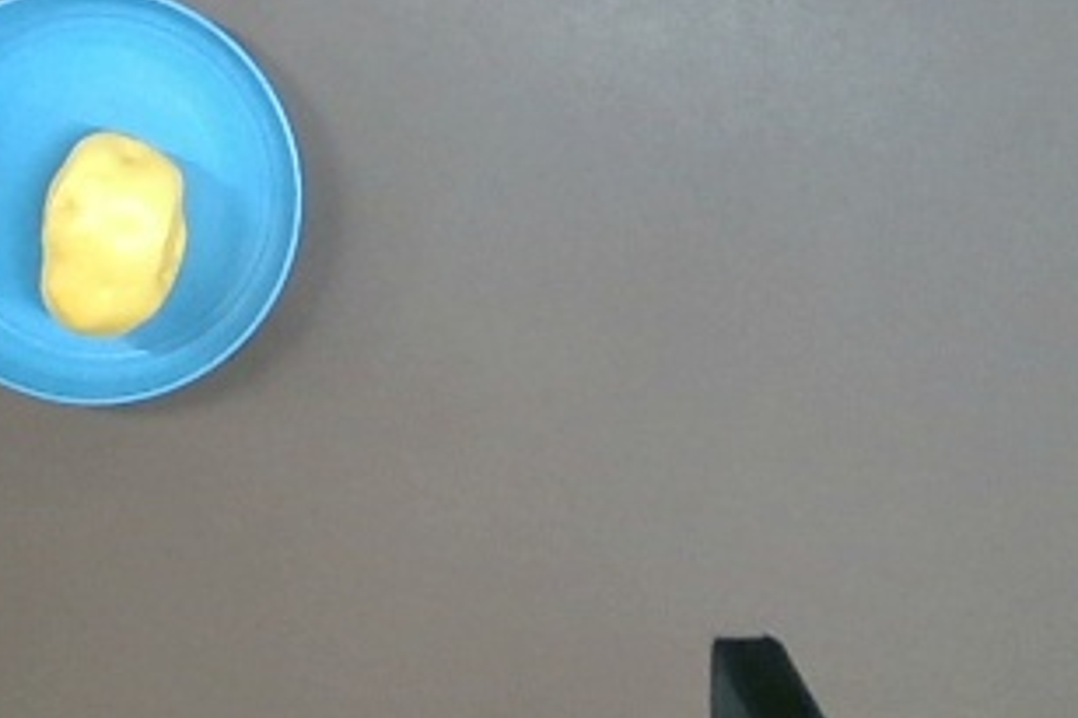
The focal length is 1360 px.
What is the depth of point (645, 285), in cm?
66.2
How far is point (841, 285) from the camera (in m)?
0.66
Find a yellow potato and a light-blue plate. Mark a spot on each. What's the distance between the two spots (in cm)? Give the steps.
Yellow potato: at (120, 194), depth ≈ 60.0 cm
Light-blue plate: at (50, 64), depth ≈ 64.0 cm
Gap in the image plane ≈ 7.3 cm
Depth gap = 64.0 - 60.0 = 4.0 cm
Distance = √(gap in the image plane² + depth gap²) = √(7.3² + 4.0²) = 8.3 cm
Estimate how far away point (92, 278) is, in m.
0.60
